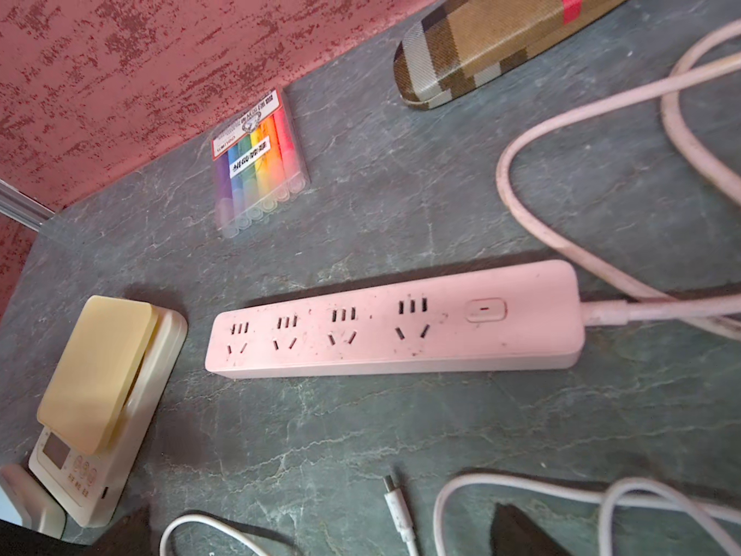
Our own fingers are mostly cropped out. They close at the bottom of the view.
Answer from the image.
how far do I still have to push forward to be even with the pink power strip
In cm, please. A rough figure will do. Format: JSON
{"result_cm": 12}
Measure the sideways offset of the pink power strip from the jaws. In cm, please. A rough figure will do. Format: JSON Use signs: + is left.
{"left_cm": -4}
